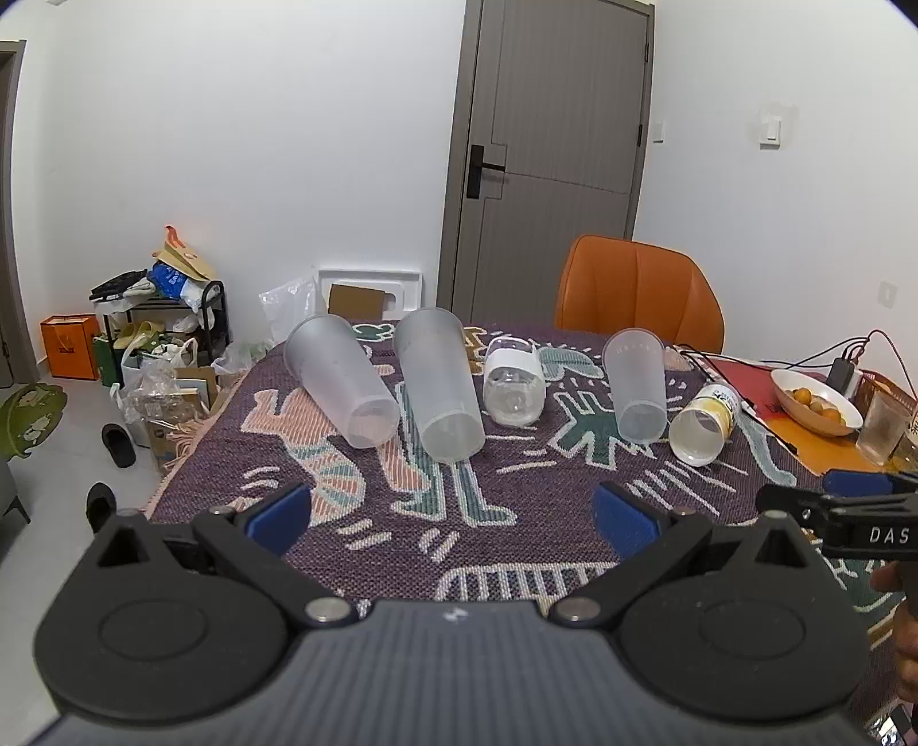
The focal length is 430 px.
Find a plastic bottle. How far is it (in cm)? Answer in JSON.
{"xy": [514, 381], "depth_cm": 41.5}
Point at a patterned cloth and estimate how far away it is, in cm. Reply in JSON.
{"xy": [498, 524], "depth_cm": 30.9}
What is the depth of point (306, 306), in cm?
163.3
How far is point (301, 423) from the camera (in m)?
0.39
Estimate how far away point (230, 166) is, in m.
1.49
